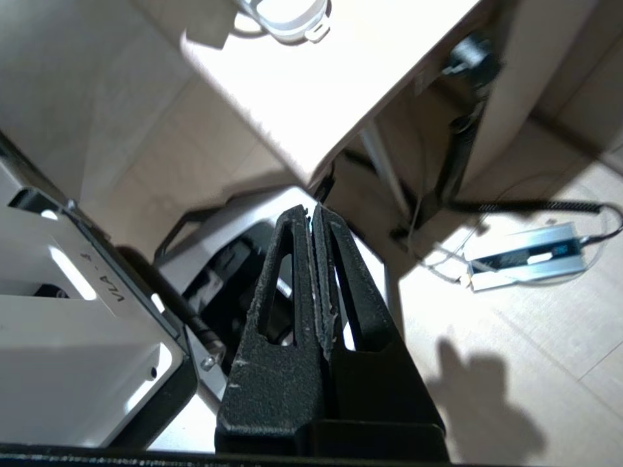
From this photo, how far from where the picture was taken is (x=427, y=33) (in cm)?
29.9

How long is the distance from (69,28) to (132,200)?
0.748m

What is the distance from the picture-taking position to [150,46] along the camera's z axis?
52.64 inches

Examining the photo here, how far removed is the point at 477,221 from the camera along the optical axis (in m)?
0.968

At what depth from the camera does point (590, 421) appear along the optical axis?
2.860 ft

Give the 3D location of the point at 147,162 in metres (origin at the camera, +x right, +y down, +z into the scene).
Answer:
(-0.521, -0.225, 1.283)

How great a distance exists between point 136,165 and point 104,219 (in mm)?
211

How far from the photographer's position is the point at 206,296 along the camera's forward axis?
34.99 inches

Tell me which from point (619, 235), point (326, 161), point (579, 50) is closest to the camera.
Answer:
point (326, 161)

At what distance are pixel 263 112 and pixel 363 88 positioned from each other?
7.9 cm

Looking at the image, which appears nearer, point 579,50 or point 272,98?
point 272,98

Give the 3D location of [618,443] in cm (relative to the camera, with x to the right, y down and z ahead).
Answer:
(58.7, 40.6, 85.6)

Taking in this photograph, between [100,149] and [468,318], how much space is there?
1225 mm

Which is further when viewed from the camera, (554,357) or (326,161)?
(554,357)

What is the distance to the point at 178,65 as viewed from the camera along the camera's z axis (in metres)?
1.292

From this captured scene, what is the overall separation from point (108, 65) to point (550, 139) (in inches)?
52.87

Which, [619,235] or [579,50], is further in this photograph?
[619,235]

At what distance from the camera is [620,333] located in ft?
2.873

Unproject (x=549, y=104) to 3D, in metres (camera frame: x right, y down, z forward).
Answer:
(0.417, -0.227, 0.775)

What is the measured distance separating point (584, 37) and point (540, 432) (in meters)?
0.749

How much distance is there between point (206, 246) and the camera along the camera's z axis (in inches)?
33.60

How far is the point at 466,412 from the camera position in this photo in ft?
3.078

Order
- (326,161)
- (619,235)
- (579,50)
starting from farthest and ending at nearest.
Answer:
(619,235)
(579,50)
(326,161)
